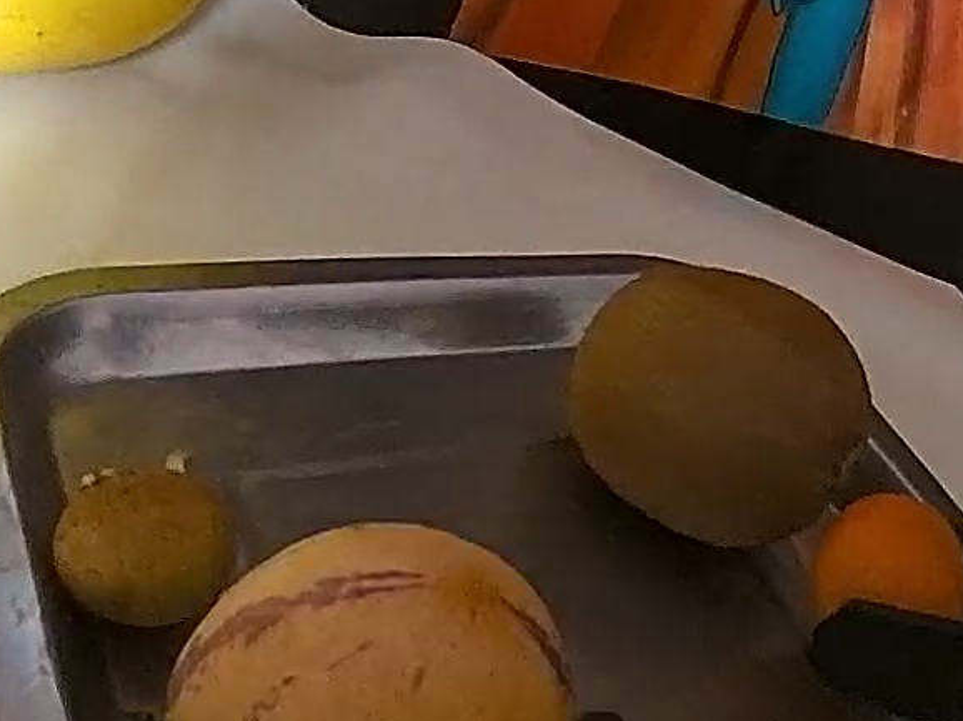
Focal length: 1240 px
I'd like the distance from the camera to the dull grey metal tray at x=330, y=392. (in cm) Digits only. 26
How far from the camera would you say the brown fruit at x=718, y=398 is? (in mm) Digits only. 226
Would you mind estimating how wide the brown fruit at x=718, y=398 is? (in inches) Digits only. 2
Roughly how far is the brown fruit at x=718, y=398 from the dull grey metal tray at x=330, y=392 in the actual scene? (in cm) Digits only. 8
